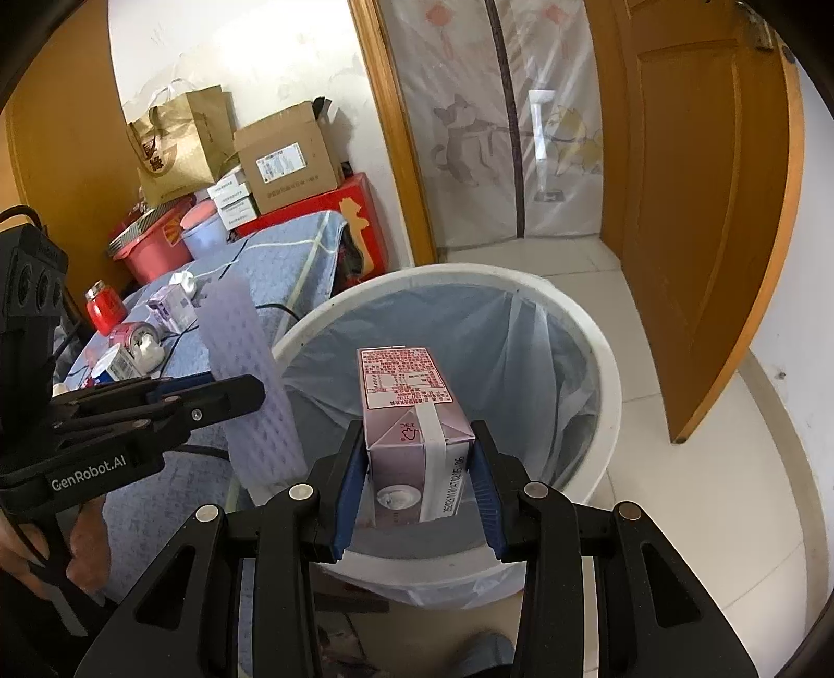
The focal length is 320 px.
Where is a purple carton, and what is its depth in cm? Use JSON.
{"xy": [418, 434], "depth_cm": 10.5}
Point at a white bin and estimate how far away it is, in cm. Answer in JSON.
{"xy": [525, 361], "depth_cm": 24.8}
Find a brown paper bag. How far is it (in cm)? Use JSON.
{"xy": [181, 142], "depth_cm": 55.5}
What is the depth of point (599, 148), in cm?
96.1
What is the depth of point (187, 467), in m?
0.168
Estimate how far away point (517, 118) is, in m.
0.933
